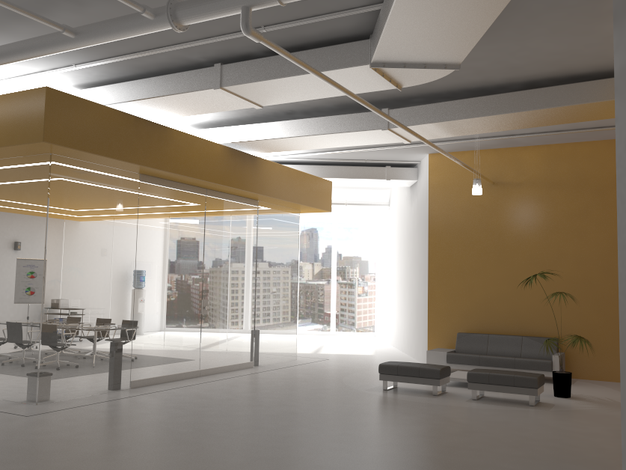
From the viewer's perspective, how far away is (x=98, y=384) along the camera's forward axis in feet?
30.8

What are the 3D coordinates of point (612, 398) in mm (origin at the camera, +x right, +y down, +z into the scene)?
(4608, 2517, 10442)

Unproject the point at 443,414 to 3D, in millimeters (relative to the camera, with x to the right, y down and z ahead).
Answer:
(1684, 2321, 8704)

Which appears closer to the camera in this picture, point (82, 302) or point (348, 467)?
point (348, 467)

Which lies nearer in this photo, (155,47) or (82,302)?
(155,47)

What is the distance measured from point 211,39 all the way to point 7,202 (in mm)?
3748

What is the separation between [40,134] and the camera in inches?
315

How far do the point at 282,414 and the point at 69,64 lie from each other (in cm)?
541

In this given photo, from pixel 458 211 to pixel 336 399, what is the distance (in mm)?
5853

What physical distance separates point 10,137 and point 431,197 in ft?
28.6

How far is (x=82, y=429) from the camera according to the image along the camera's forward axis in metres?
7.13

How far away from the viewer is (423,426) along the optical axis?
786 cm

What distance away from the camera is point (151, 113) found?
9.75 m

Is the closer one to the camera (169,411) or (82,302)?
(169,411)

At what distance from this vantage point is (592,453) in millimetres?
6853

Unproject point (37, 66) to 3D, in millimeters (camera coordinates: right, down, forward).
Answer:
(-3759, -2298, 8872)

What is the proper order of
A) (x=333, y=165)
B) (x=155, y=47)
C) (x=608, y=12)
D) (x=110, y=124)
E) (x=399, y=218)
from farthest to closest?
(x=399, y=218) > (x=333, y=165) > (x=110, y=124) > (x=155, y=47) > (x=608, y=12)

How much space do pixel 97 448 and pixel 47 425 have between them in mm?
1276

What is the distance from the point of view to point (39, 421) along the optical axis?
747 cm

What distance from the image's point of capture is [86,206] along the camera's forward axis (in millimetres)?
9222

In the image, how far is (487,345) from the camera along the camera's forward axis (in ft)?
42.7

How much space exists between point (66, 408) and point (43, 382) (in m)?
0.53

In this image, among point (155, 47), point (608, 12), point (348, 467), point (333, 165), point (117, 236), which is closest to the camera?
point (348, 467)
